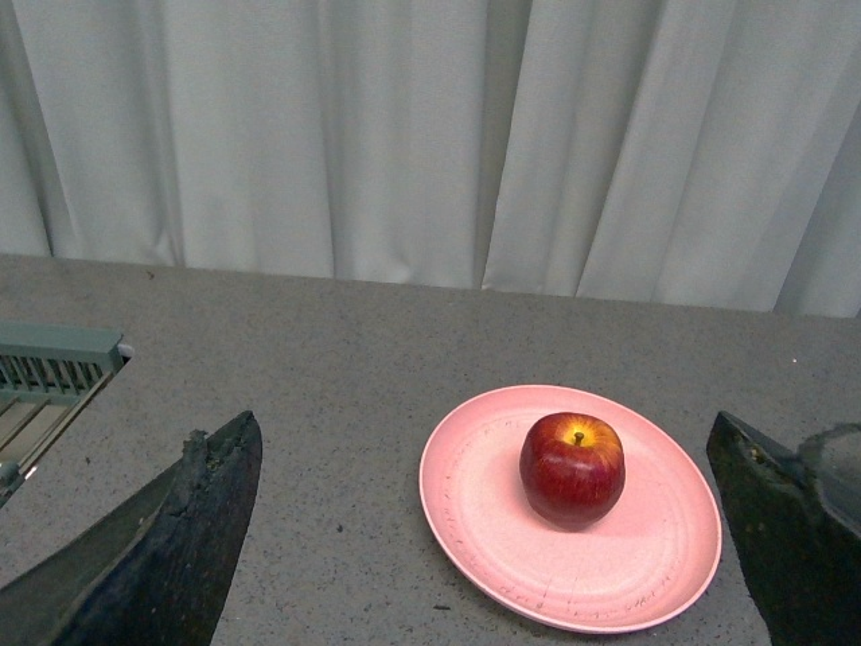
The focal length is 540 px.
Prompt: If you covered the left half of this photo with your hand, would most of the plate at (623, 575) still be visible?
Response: Yes

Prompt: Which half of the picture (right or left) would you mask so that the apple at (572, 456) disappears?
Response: Right

